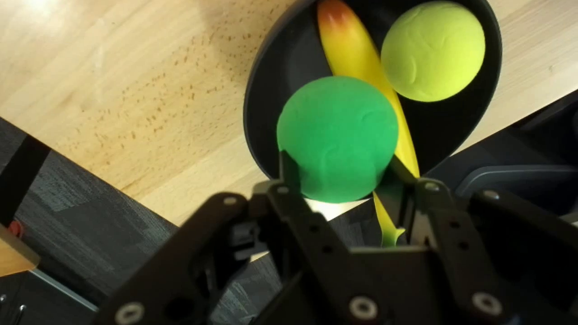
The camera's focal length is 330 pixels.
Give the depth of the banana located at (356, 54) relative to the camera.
209 mm
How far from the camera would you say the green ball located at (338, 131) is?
144 mm
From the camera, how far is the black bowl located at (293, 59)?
242 mm
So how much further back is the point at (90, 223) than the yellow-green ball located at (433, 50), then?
1256 mm
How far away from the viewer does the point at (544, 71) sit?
283 mm
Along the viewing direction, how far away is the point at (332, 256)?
83 mm
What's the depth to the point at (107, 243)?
1521 mm
